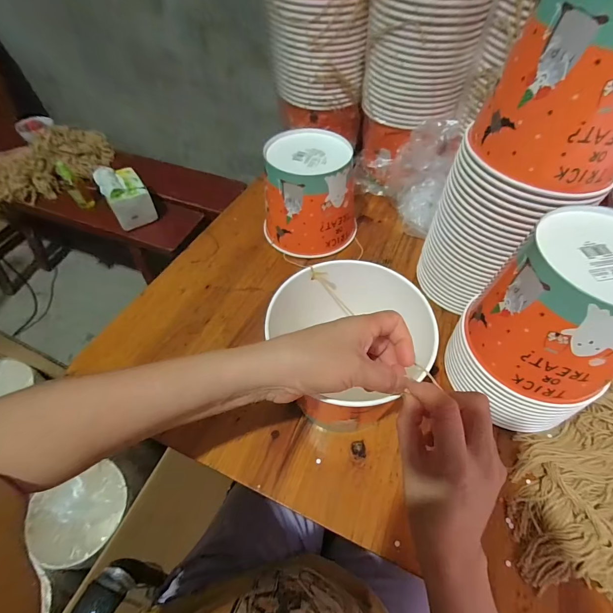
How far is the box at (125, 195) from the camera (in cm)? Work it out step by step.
Endpoints: (104, 166), (141, 227)
Real span ≈ 18.6 cm
Span in pixels = √((141 − 104)² + (227 − 166)²) = 71 px
Focal length ≈ 330 px
Depth = focal length × real span / span in pixels = 330 × 18.6 / 71 = 86.5 cm
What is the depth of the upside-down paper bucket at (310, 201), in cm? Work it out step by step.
Endpoints: (309, 128), (309, 258)
Real span ≈ 20.8 cm
Span in pixels = 258 − 128 = 130 px
Depth = focal length × real span / span in pixels = 330 × 20.8 / 130 = 52.8 cm
